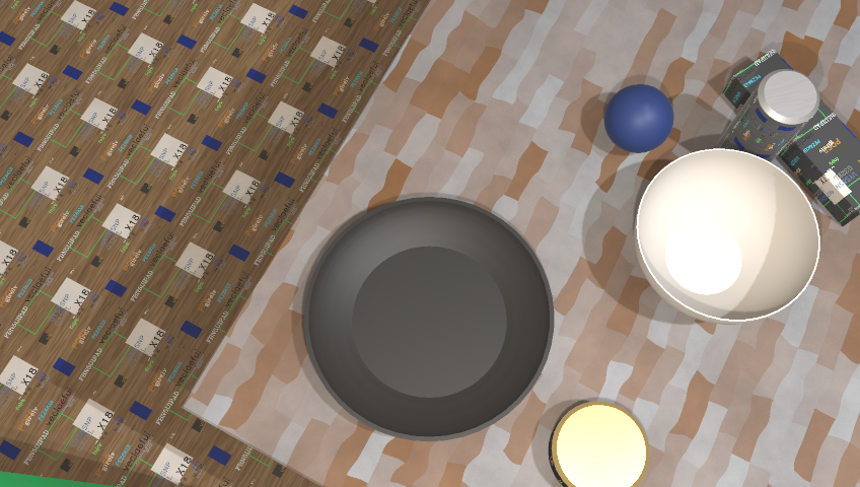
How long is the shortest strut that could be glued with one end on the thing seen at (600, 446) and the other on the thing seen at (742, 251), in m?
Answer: 0.099 m
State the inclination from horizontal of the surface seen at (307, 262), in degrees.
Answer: 0 deg
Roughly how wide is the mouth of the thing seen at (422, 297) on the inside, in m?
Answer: 0.221 m
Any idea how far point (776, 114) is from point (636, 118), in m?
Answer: 0.128 m
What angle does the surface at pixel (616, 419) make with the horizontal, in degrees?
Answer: 0 deg
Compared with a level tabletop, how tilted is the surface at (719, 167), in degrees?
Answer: 71 deg
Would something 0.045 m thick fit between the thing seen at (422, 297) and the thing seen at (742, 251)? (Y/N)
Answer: Y
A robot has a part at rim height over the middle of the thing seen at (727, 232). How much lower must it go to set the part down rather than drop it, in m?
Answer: 0.076 m
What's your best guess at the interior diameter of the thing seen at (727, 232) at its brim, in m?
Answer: 0.158 m
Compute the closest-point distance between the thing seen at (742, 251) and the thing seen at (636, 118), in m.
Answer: 0.038 m
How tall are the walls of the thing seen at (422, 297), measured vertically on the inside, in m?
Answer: 0.025 m
